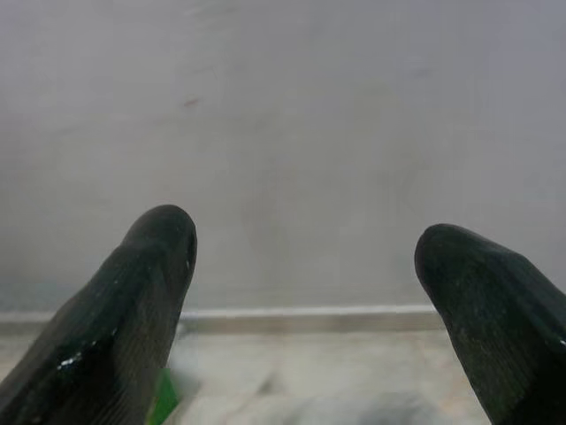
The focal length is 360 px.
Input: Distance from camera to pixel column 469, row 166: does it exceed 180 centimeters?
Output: No
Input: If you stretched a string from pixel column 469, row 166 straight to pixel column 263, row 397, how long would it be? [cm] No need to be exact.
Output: A string stretched from pixel column 469, row 166 to pixel column 263, row 397 would measure 70 centimeters.
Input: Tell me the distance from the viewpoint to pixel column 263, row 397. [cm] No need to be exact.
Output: The estimated depth of pixel column 263, row 397 from the camera is 86 centimeters.
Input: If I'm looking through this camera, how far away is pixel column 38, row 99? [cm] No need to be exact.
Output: The camera depth at pixel column 38, row 99 is 70 centimeters.
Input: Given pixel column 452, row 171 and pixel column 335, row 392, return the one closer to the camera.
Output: In the depth comparison of pixel column 452, row 171 and pixel column 335, row 392, the closer one is pixel column 452, row 171.
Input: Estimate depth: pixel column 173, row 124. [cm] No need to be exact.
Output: Pixel column 173, row 124 appears at a camera distance of 71 centimeters.
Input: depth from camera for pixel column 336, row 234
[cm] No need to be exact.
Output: In camera coordinates, pixel column 336, row 234 has a depth of 79 centimeters.
